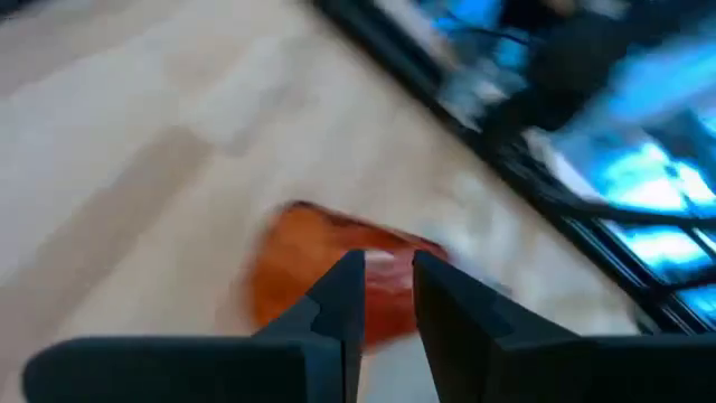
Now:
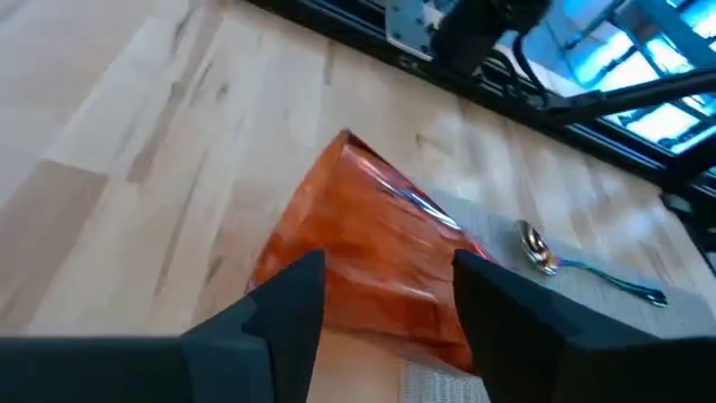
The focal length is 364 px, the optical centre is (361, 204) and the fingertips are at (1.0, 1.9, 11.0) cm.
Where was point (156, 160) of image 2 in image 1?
[248, 145]
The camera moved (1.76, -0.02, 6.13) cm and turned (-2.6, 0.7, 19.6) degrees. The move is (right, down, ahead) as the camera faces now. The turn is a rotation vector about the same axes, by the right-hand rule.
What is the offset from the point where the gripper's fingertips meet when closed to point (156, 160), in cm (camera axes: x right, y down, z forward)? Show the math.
Match in image 1: (248, 145)
Lens distortion: small
With the camera's turn undone = (248, 145) rotated by (2.6, -0.7, -19.6) degrees = (226, 171)
Shift in x = 226 - 156 = 70 px
Pixels from centre = 226 - 361 = -135 px
Depth = (focal length * move right - pixels from centre * move ahead) / shift = (364 * 1.76 - (-135) * 6.13) / 70 = (640.64 - (-827.55)) / 70 = 1468.19 / 70 = 21.0 cm
Right of the camera ≈ -12.0 cm
Down from the camera ≈ -2.6 cm
Offset = (right, down, depth) - fingertips = (-12.0, -2.6, 21.0) - (1.0, 1.9, 11.0) = (-13.0, -4.5, 10.0) cm
Between the fingers? no
